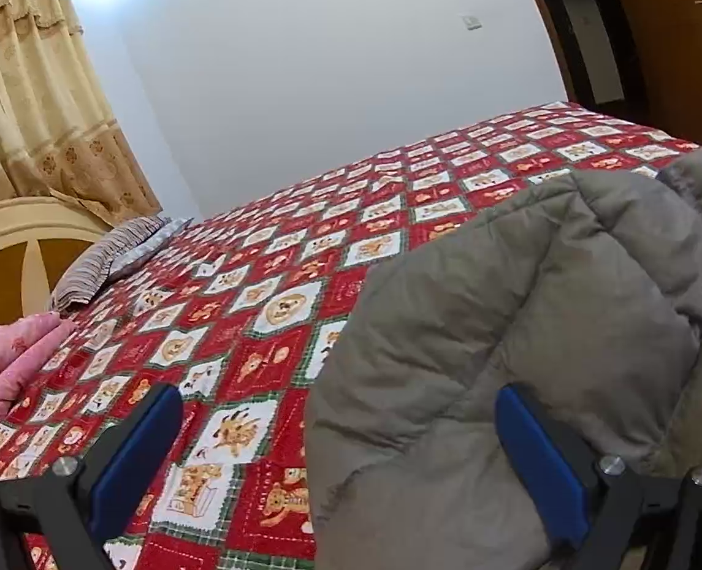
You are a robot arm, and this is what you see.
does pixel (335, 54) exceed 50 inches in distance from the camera yes
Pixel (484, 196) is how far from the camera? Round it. Around 21 inches.
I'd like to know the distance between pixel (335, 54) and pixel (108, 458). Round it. 87 inches or so.
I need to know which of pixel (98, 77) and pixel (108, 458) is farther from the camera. Pixel (98, 77) is deeper.
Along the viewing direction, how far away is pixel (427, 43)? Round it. Pixel (427, 43) sits about 68 inches away.
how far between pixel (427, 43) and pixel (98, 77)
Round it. Close to 75 inches.
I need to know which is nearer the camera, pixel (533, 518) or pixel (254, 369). That's pixel (533, 518).
